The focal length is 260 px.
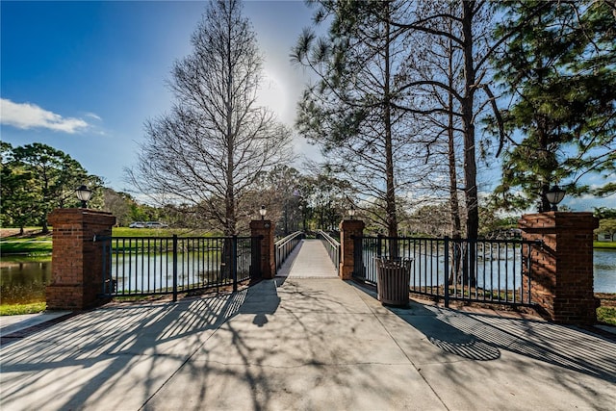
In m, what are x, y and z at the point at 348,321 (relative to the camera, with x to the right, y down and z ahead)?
(0.62, 1.75, 3.94)

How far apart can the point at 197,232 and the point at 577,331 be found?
9.38 m

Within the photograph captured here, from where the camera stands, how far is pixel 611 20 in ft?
17.4

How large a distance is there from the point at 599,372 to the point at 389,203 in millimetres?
5477

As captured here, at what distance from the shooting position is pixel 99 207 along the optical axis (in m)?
32.2

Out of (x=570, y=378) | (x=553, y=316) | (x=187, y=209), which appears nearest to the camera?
(x=570, y=378)

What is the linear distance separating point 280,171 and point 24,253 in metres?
24.6

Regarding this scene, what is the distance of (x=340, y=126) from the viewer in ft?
19.0

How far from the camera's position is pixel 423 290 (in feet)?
19.9

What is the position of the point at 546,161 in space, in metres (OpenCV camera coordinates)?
(5.26, -0.98, 5.75)

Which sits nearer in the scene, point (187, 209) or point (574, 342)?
point (574, 342)

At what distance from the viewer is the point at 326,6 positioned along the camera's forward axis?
5.29m

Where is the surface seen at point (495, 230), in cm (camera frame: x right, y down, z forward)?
(565, 75, 786)

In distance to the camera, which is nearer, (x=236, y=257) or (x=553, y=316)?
(x=553, y=316)

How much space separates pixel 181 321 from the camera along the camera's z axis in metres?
3.97

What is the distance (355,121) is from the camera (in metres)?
5.62

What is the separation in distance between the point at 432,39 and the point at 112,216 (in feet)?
32.1

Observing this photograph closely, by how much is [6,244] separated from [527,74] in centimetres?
3804

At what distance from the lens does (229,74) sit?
873 centimetres

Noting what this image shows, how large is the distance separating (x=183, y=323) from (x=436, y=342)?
350 cm

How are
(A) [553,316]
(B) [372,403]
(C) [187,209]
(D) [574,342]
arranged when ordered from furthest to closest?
(C) [187,209], (A) [553,316], (D) [574,342], (B) [372,403]

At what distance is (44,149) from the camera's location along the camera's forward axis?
2661 centimetres

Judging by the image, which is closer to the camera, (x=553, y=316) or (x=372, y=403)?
(x=372, y=403)
